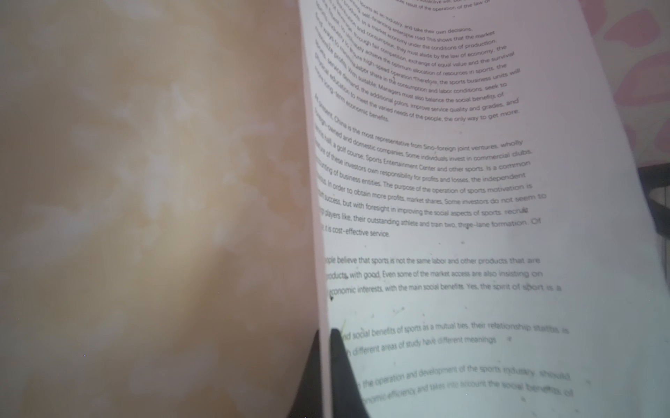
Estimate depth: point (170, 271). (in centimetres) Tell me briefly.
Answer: The estimated depth of point (170, 271) from the camera is 7.5 centimetres.
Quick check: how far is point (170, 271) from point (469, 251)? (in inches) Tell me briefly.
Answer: Straight-line distance, point (170, 271) to point (469, 251): 5.2 inches.
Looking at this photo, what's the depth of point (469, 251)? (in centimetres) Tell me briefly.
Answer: The distance from the camera to point (469, 251) is 12.2 centimetres.
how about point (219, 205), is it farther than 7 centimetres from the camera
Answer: yes
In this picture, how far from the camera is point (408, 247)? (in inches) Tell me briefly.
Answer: Along the camera's viewing axis, point (408, 247) is 4.6 inches out.
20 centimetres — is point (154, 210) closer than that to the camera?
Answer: yes
